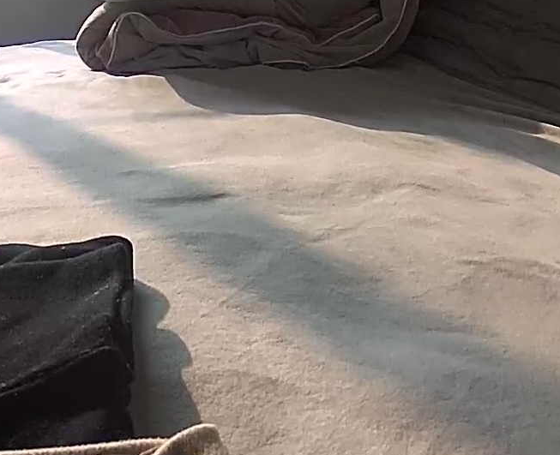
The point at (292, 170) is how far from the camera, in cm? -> 43.0 centimetres
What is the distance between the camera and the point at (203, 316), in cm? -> 25.5 centimetres
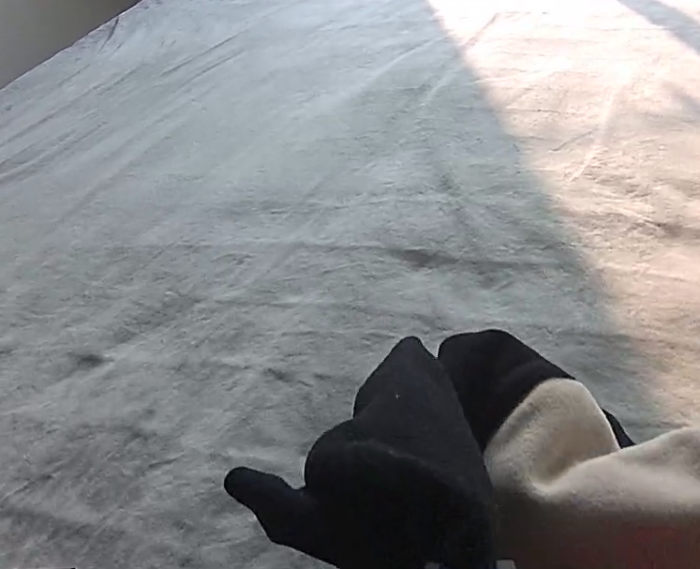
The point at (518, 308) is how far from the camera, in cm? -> 36.8 centimetres
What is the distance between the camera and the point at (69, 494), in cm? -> 32.7 centimetres
